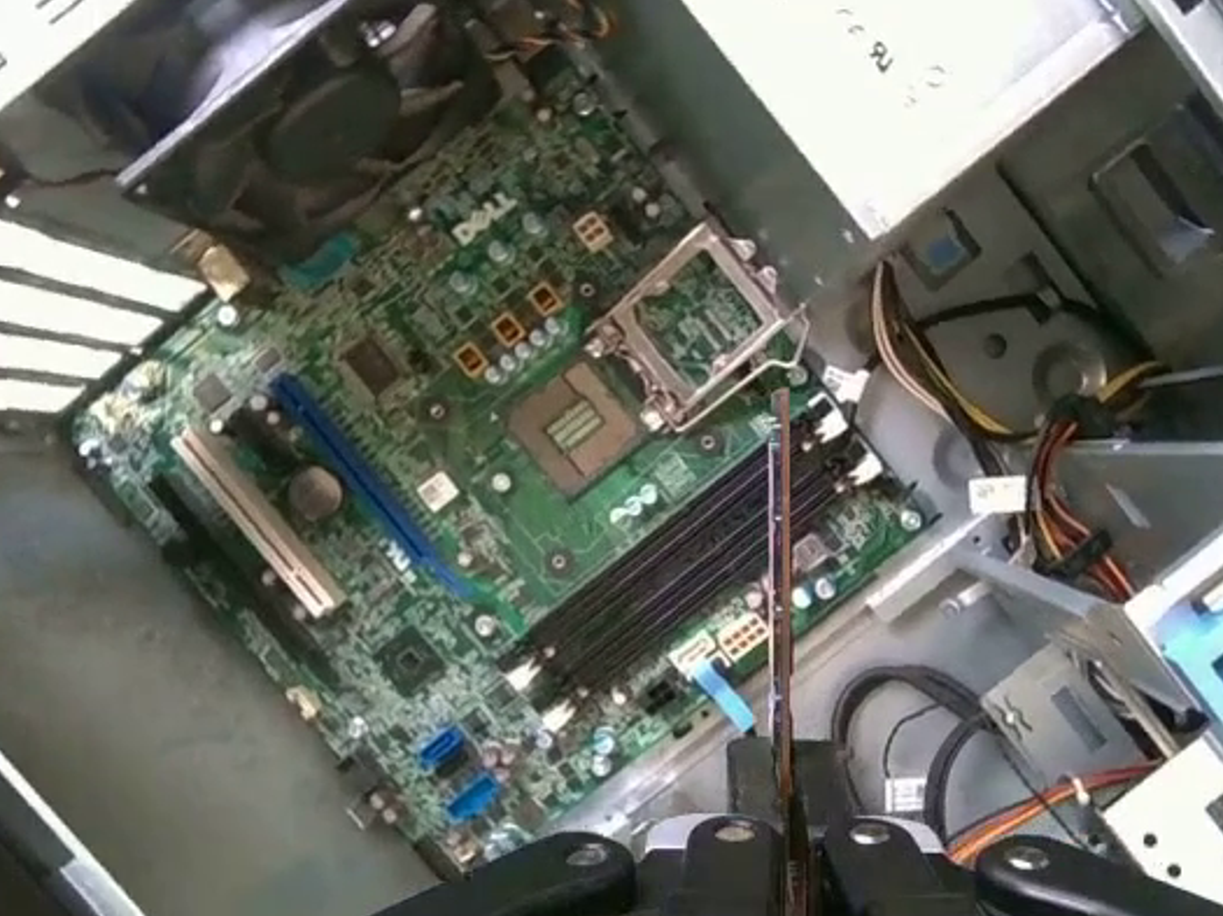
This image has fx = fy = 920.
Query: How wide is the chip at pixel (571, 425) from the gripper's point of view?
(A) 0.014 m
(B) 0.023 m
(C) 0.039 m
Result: C
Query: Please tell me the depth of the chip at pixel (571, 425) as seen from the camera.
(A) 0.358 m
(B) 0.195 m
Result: A
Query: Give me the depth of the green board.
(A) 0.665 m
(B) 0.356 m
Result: B
